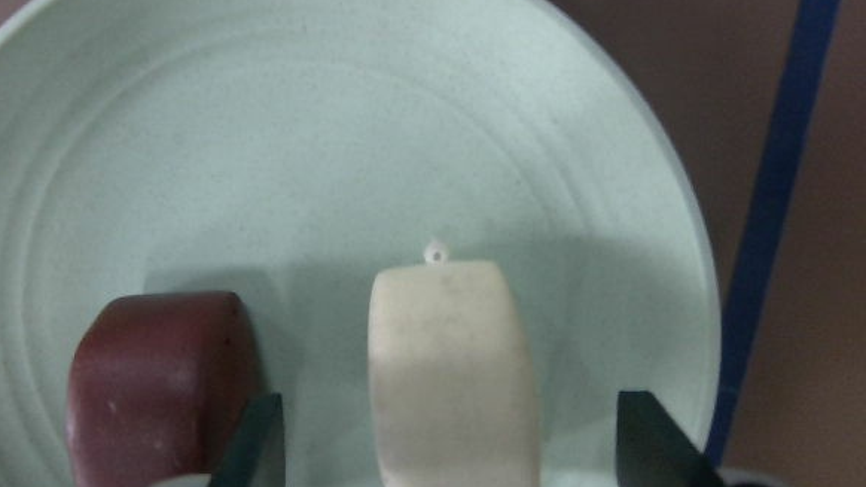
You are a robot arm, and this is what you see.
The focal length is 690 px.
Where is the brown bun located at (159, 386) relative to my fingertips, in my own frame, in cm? 6.4 cm to the left; 1.2 cm up; 0.8 cm back.
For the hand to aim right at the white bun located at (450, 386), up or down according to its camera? Up.
